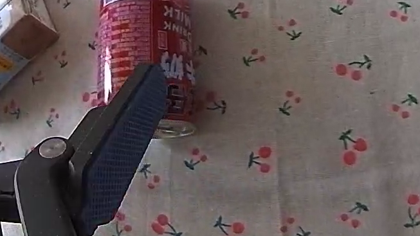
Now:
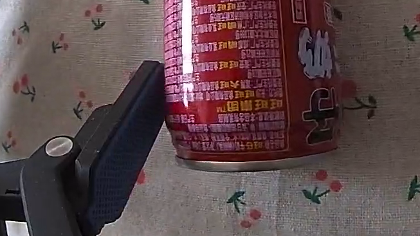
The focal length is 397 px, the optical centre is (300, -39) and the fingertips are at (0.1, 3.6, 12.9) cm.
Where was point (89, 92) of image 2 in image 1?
[57, 108]
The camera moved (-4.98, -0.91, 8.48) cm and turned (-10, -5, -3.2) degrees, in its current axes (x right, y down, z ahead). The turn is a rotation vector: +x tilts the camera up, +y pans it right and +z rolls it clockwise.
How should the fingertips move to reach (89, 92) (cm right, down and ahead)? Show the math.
Match in image 1: (57, 108)
Lens distortion: too large to triangulate
Depth: about 14.7 cm
Right of the camera: about -9.1 cm
Down from the camera: about 5.6 cm
Offset = (right, down, depth) - fingertips = (-9.1, 5.6, 14.7) - (0.1, 3.6, 12.9) = (-9.2, 2.0, 1.8) cm
Between the fingers? no
